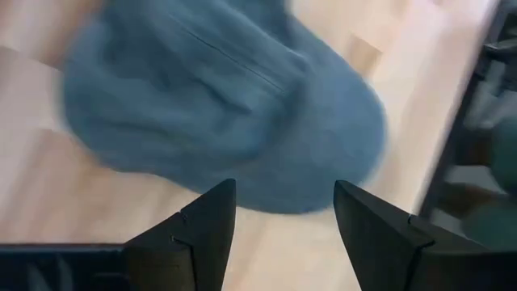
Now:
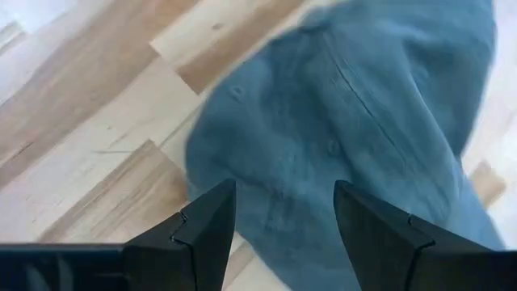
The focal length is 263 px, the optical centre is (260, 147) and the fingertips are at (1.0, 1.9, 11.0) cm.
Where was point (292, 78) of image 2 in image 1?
[131, 24]
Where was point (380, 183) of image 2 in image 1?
[233, 91]
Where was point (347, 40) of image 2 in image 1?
out of view
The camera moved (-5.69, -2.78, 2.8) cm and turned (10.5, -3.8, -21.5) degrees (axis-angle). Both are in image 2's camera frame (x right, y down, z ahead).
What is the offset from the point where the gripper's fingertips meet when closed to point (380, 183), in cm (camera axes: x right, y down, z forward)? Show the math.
Match in image 1: (233, 91)
Lens distortion: small
With the camera's turn undone = (233, 91) rotated by (-10.5, 3.8, 21.5) degrees = (264, 136)
Shift in x = 264 - 380 = -116 px
Pixels from centre = 264 - 260 = 4 px
Depth = (focal length · move right - pixels from centre · move ahead) / shift = (263 · (-5.69) - 4 · 2.8) / (-116) = (-1496.47 - 11.2) / (-116) = -1507.67 / (-116) = 13.0 cm
Right of the camera = (x - centre x) · depth / focal length = (380 - 260) · 13.0 / 263 = 5.9 cm
Down from the camera = (y - centre y) · depth / focal length = (183 - 147) · 13.0 / 263 = 1.8 cm
From the fingertips = (right, down, depth) - fingertips = (5.9, 1.8, 13.0) - (1.0, 1.9, 11.0) = (4.9, -0.1, 2.0) cm
Between the fingers? no
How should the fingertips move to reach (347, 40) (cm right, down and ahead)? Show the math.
Match in image 1: out of view, so can't triangulate
Depth by eye ≈ 12.2 cm
Right of the camera = (x - centre x) · depth / focal length = (347 - 260) · 12.2 / 263 = 4.0 cm
Down from the camera = (y - centre y) · depth / focal length = (40 - 147) · 12.2 / 263 = -5.0 cm
From the fingertips = (right, down, depth) - fingertips = (4.0, -5.0, 12.2) - (1.0, 1.9, 11.0) = (3.0, -6.9, 1.2) cm
Between the fingers? no
